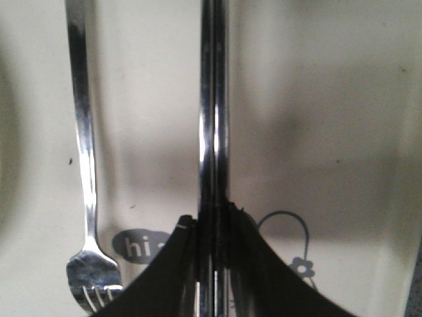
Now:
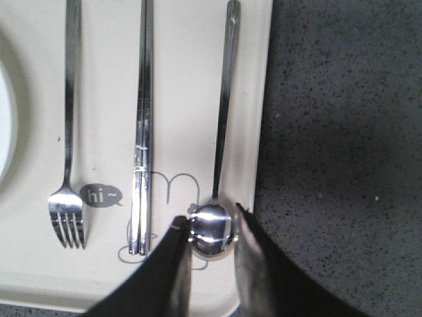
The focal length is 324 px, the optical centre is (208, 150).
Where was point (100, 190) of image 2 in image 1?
[145, 239]
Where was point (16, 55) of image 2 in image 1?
out of view
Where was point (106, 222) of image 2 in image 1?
hidden
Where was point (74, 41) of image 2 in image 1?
out of view
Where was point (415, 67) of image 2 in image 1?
out of view
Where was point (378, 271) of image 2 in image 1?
out of view
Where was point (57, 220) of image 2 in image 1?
[82, 293]
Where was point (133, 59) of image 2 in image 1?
[190, 13]
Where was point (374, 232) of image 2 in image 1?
out of view
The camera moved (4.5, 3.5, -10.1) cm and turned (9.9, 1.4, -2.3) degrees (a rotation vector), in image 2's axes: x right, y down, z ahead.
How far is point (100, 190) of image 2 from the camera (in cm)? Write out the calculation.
In image 1: (145, 239)
Lens distortion: small
Without the rotation = (145, 239) rotated by (-9.9, -1.4, 2.3) degrees = (127, 301)
Parallax in y = 301 - 190 = 111 px
Pixels from centre = 301 - 150 = 151 px
Depth = (focal length · move down - pixels from centre · move ahead) / parallax = (324 · 3.5 - 151 · (-10.1)) / 111 = (1134 - (-1525.1)) / 111 = 2659.1 / 111 = 24.0 cm
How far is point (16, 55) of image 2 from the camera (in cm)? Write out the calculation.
In image 1: out of view, so can't triangulate
Depth by eye ≈ 23.7 cm
